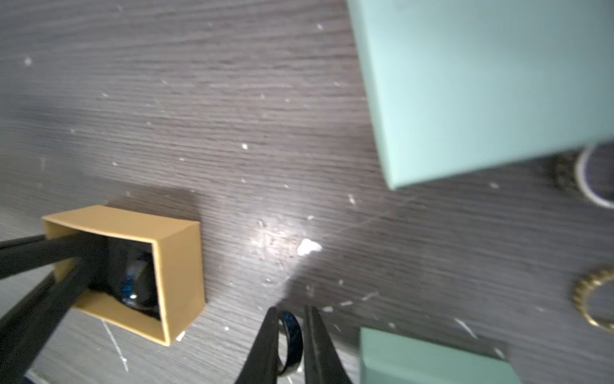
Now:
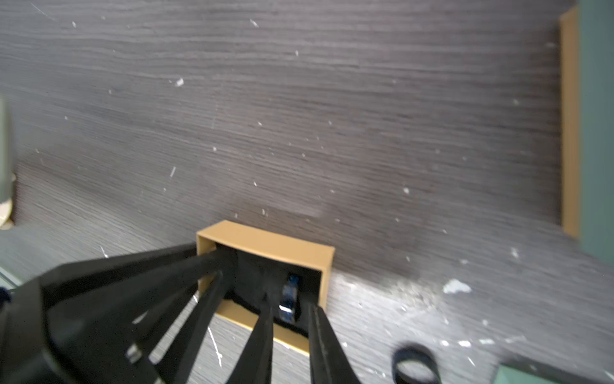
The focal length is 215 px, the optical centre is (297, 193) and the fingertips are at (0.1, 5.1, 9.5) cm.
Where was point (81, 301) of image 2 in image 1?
out of view
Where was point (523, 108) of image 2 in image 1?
[328, 32]
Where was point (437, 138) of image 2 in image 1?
[260, 81]
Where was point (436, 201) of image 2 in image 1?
[272, 153]
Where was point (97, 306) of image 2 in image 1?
out of view
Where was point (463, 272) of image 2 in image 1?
[312, 229]
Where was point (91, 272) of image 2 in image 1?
out of view
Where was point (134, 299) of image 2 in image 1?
out of view
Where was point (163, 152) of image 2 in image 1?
[30, 142]
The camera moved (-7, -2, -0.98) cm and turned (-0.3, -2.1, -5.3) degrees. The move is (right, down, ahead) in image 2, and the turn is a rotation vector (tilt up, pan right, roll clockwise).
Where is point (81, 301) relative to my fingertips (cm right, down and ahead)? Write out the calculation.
Same point in image 1: out of view, so can't triangulate
Depth by eye: about 7.9 cm
Right of the camera: about -8.0 cm
Down from the camera: about 3.7 cm
From the fingertips = (right, down, depth) - fingertips = (-8.0, 3.7, 7.9) - (0.1, 5.1, 9.5) = (-8.1, -1.4, -1.6) cm
Between the fingers? no
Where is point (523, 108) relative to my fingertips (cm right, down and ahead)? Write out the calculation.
Same point in image 1: (328, 32)
Lens distortion: small
With the camera's turn undone = (328, 32) rotated by (0.3, 2.1, 5.3) degrees = (351, 33)
Shift in x = 351 - 523 = -172 px
Pixels from centre = 351 - 297 = 54 px
Depth = (focal length * move right - pixels from centre * move ahead) / shift = (215 * (-7) - 54 * (-0.98)) / (-172) = (-1505 - (-52.92)) / (-172) = -1452.08 / (-172) = 8.4 cm
Right of the camera: about 8.9 cm
Down from the camera: about -3.1 cm
From the fingertips = (right, down, depth) - fingertips = (8.9, -3.1, 8.4) - (0.1, 5.1, 9.5) = (8.8, -8.2, -1.1) cm
Between the fingers? no
